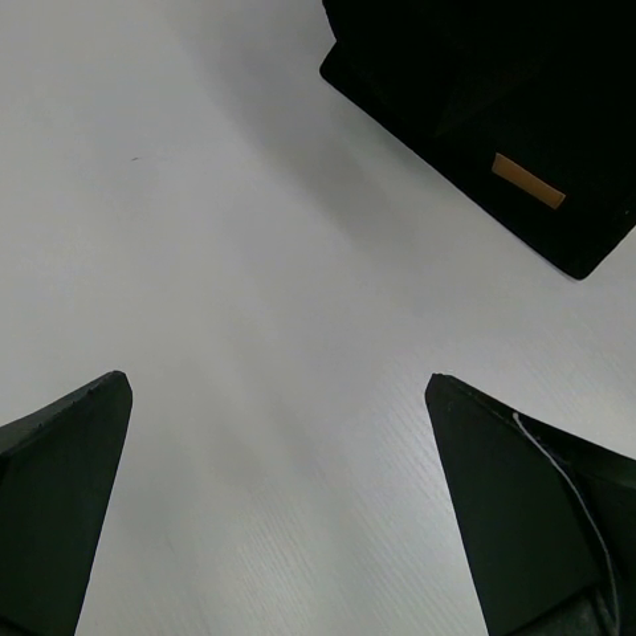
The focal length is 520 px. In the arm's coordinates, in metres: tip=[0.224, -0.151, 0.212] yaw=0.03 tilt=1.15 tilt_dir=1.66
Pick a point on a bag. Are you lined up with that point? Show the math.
Bag: pixel (498, 119)
Spot straight below the gripper: (320, 436)
Gap right in the picture ≈ 0.116 m
Gap up in the picture ≈ 0.192 m
Picture right, in the arm's axes = (cos(yaw), sin(yaw)) = (cos(0.03), sin(0.03)) = (1.000, 0.030)
Picture up, in the arm's axes = (-sin(yaw), cos(yaw)) = (-0.030, 1.000)
Move = gap right × picture right + gap up × picture up = 0.116 × (1.000, 0.030) + 0.192 × (-0.030, 1.000) = (0.110, 0.195) m
Target = tip + move = (0.224, -0.151) + (0.110, 0.195) = (0.334, 0.044) m
Distance to move = √(0.110² + 0.195²) = 0.224 m
Lined up (within 0.02 m)? 0.224 ≥ 0.02, so no
